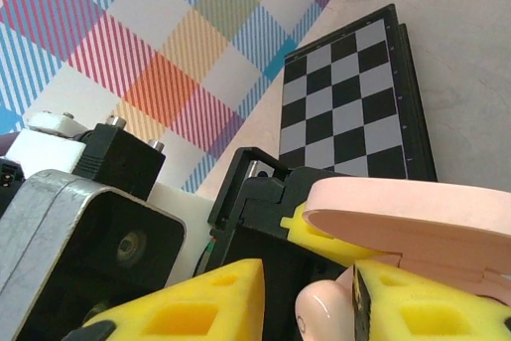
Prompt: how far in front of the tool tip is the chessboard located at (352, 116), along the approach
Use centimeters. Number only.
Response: 35.3

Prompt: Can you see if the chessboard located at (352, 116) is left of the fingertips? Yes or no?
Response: No

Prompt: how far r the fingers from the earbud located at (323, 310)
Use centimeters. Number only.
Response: 1.9

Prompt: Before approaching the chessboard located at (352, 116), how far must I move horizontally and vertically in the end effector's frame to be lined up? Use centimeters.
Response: right: 5.5, down: 11.4

